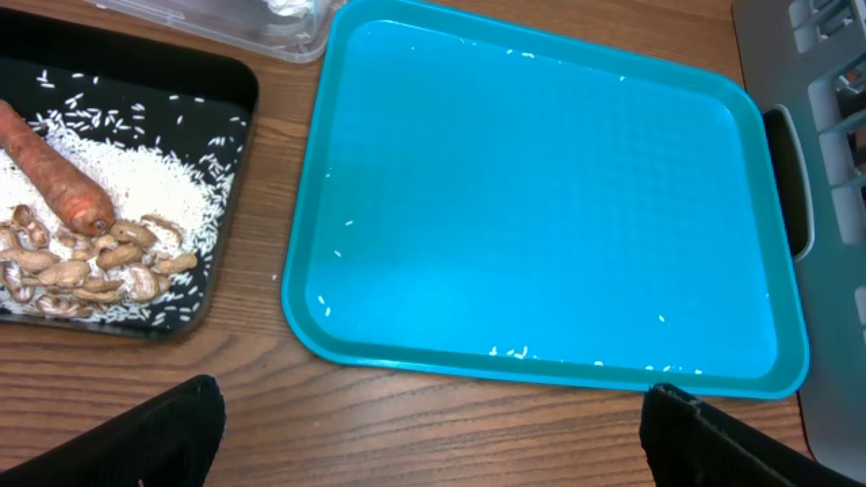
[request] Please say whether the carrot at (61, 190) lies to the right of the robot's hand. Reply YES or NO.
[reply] NO.
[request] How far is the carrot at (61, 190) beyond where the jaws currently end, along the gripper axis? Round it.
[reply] Roughly 17 cm.
